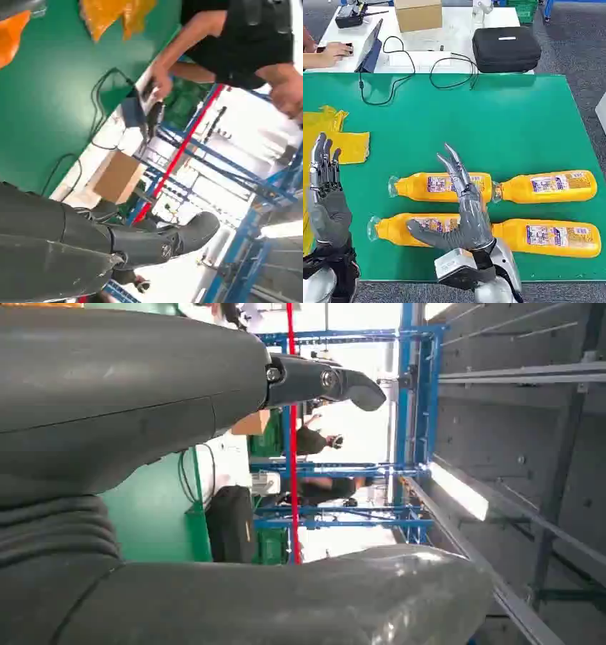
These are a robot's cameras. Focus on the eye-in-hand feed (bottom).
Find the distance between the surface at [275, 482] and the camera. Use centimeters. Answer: 121.9 cm
